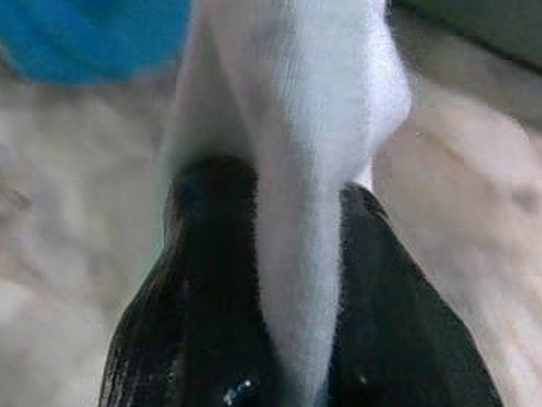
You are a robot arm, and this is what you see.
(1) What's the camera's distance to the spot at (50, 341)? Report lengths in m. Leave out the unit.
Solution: 0.804
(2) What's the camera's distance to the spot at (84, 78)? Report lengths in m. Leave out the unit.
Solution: 0.989
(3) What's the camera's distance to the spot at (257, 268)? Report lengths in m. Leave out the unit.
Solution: 0.062
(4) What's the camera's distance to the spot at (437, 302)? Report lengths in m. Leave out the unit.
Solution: 0.066
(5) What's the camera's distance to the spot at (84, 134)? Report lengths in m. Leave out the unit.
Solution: 0.961
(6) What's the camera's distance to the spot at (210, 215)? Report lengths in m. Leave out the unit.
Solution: 0.067
